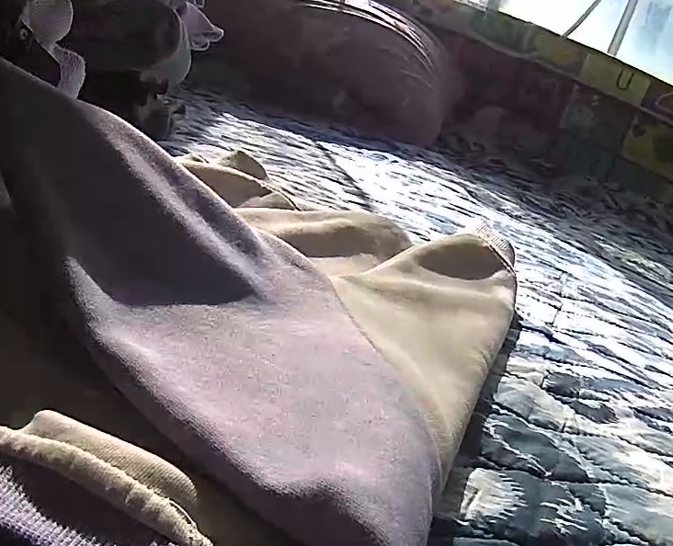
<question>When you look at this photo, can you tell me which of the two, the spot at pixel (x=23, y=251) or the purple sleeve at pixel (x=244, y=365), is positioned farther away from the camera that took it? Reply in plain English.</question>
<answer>Comparing how far the spot at pixel (x=23, y=251) and the purple sleeve at pixel (x=244, y=365) are from the camera, the farther is the spot at pixel (x=23, y=251).</answer>
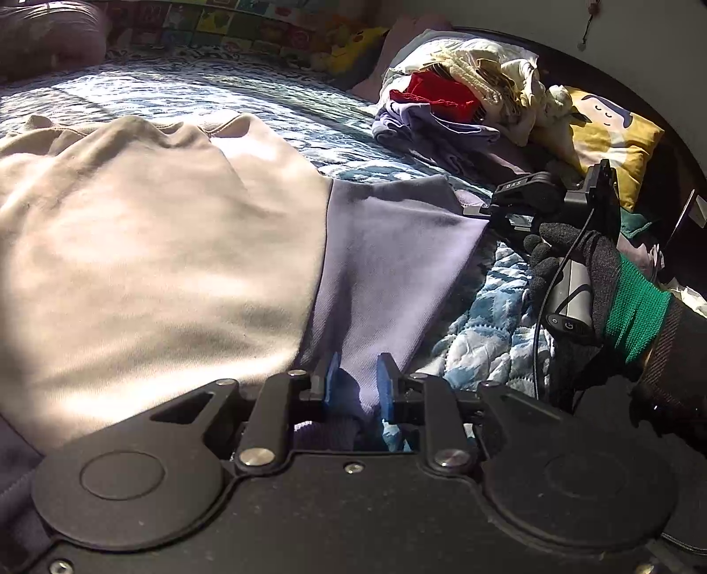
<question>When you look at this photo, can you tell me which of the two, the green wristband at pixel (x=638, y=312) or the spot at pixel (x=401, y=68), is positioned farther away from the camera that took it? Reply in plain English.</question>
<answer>Comparing how far the green wristband at pixel (x=638, y=312) and the spot at pixel (x=401, y=68) are from the camera, the farther is the spot at pixel (x=401, y=68).</answer>
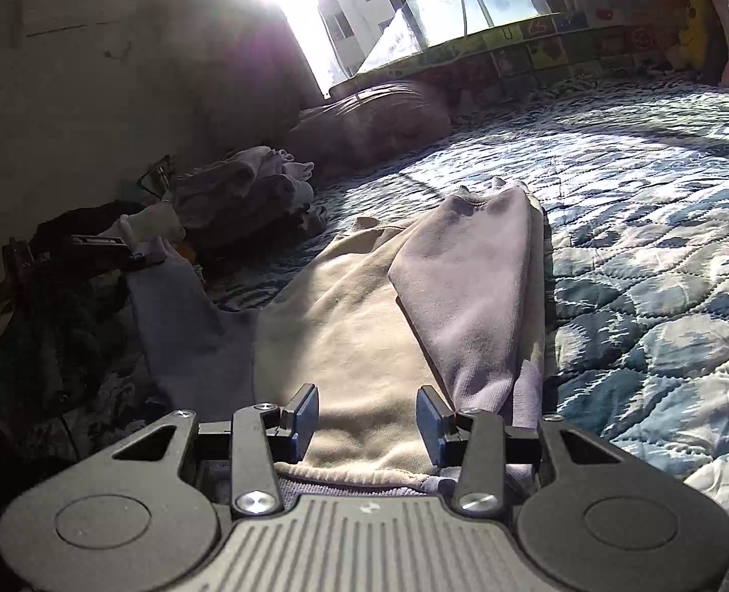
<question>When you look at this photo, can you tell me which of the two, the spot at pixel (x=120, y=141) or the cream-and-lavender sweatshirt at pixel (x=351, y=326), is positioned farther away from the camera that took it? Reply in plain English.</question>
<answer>Comparing how far the spot at pixel (x=120, y=141) and the cream-and-lavender sweatshirt at pixel (x=351, y=326) are from the camera, the farther is the spot at pixel (x=120, y=141).</answer>
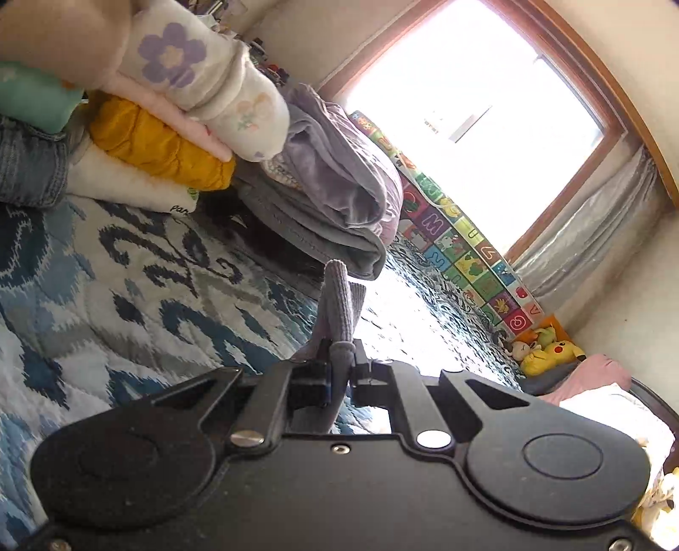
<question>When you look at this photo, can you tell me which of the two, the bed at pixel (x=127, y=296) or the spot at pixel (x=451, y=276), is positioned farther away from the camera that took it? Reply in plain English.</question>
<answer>Comparing how far the bed at pixel (x=127, y=296) and the spot at pixel (x=451, y=276) are from the camera, the farther is the spot at pixel (x=451, y=276).</answer>
